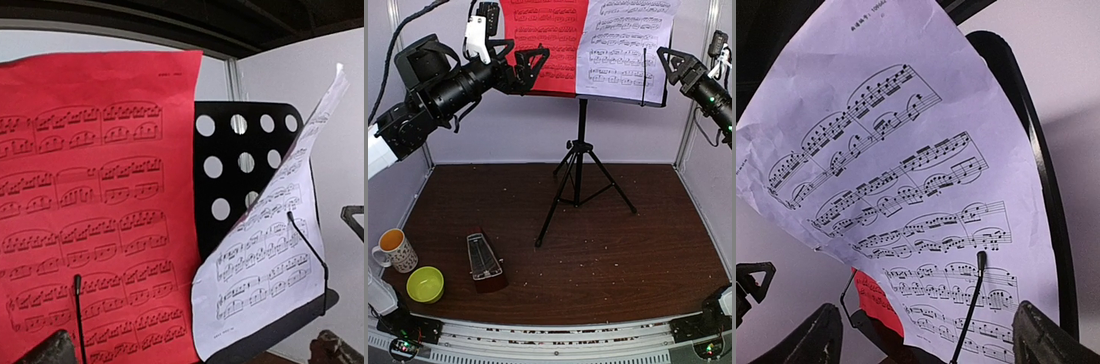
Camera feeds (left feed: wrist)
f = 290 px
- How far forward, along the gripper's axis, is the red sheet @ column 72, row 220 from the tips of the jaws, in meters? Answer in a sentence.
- The fingertips would draw even with the red sheet @ column 72, row 220 after a forward move of 0.119 meters.
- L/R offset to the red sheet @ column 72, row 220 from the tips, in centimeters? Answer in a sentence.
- The left-right offset of the red sheet @ column 72, row 220 with respect to the end effector is 9.3 centimeters to the left.
